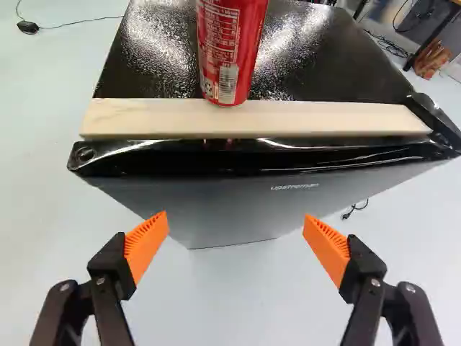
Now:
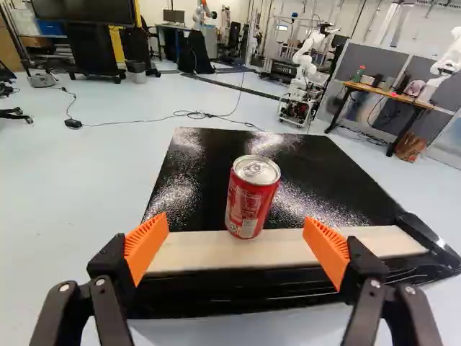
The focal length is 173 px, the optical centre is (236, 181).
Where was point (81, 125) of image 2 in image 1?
[37, 28]
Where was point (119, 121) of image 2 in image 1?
[81, 19]
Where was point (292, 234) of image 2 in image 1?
[285, 106]
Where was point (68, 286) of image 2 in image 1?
on the gripper
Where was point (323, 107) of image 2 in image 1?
[342, 0]
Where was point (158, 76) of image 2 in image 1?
out of view
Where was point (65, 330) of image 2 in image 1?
on the gripper
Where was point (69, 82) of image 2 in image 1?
out of view
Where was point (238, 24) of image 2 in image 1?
out of view
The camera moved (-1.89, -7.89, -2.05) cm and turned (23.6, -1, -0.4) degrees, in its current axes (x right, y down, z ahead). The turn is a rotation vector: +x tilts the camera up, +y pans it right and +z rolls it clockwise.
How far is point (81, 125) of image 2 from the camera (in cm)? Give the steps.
In image 1: (37, 28)
Lens distortion: too large to triangulate
Estimated depth ≈ 190.7 cm
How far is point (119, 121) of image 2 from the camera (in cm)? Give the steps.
In image 1: (81, 19)
Lens distortion: too large to triangulate
Estimated depth ≈ 212.1 cm
